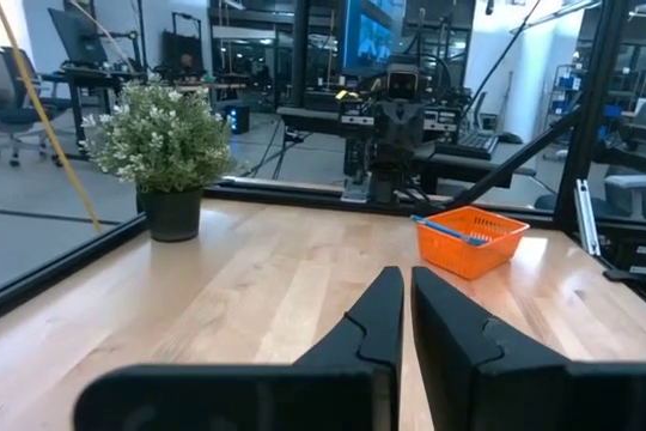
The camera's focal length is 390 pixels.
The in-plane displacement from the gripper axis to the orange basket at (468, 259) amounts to 11.5 centimetres right and 17.3 centimetres down.
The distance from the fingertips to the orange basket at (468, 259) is 42.8 centimetres.
